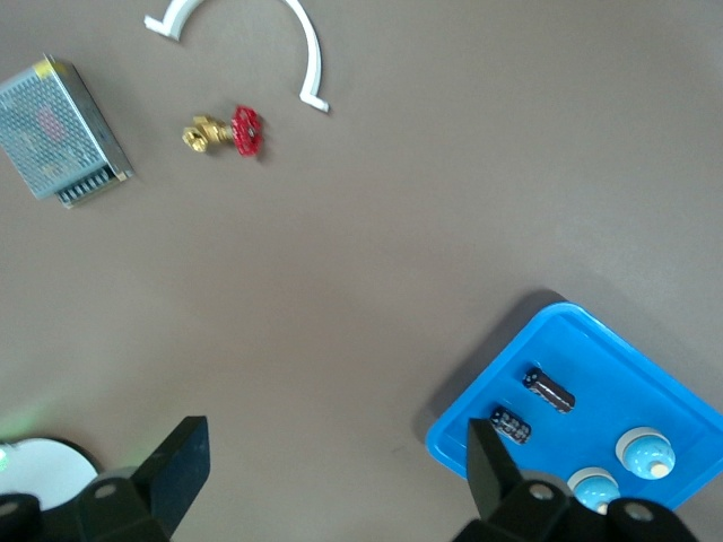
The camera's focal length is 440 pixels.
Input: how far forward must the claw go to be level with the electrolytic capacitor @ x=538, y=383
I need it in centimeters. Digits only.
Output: 36
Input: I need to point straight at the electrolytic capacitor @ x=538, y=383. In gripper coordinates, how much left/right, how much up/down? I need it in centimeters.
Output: right 22, down 10
